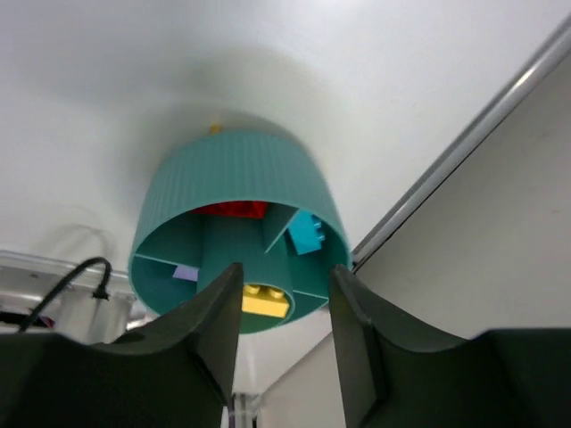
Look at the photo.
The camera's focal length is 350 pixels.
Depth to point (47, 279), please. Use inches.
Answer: 13.1 inches.
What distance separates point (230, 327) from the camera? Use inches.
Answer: About 4.2 inches from the camera.
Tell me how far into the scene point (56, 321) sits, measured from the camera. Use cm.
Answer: Maybe 33.0 centimeters.
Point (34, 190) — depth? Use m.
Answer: Roughly 0.275 meters.
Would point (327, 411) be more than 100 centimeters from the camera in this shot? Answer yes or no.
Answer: no
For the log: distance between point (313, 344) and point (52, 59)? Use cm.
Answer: I'd say 45.2 centimeters.
